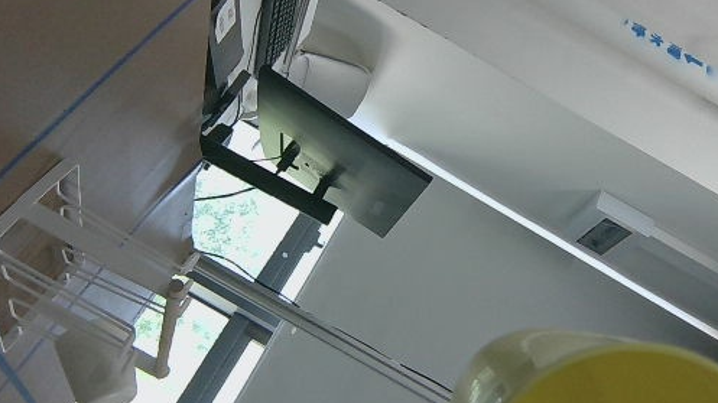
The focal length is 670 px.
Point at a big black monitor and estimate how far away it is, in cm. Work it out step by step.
Pixel: (347, 169)
Opposite edges: (257, 110), (406, 209)
Apparent size = sqrt((406 - 257)**2 + (209 - 110)**2) = 179 px
Real size ~ 31.6 cm
Depth = focal length * real size / apparent size = 670 * 31.6 / 179 = 118.3 cm
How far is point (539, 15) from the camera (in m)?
2.571
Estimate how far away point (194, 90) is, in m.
0.909
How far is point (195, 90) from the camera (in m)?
0.915
